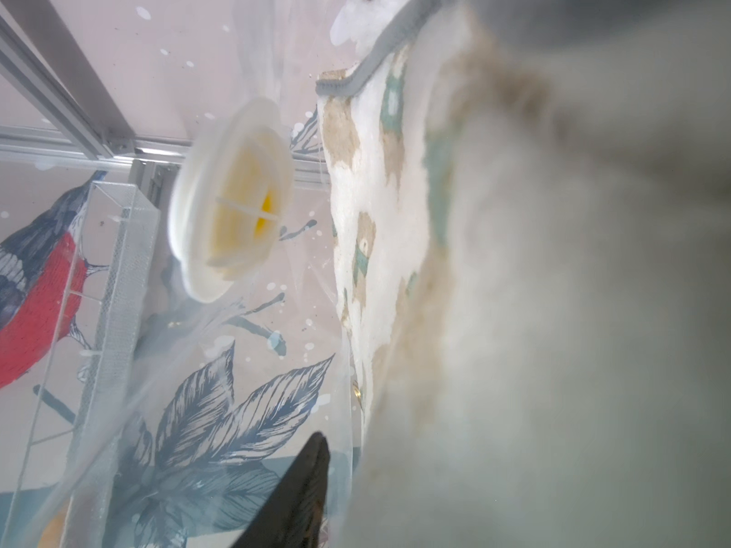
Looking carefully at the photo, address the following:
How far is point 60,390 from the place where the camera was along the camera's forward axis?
0.48 metres

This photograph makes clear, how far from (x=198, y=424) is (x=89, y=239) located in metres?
0.33

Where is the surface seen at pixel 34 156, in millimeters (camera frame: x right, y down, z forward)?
(-523, -174, 536)

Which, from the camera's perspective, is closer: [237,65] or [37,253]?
[237,65]

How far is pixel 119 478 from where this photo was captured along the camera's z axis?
463 mm

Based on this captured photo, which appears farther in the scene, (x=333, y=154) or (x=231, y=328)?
(x=231, y=328)

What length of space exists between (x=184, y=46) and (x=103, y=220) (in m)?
0.30

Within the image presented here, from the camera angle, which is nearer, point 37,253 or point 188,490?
point 188,490

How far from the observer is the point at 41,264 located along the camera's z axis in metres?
0.51

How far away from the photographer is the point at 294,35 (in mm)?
388

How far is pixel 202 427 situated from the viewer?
0.49m

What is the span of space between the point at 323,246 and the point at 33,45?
0.41 metres

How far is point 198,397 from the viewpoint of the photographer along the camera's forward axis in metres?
0.50

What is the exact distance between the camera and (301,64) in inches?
16.62

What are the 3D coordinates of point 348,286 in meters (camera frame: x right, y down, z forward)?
(-0.013, 0.010, 0.266)

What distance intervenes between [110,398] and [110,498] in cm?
13.7

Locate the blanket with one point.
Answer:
(378, 189)

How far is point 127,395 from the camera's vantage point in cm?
45.4
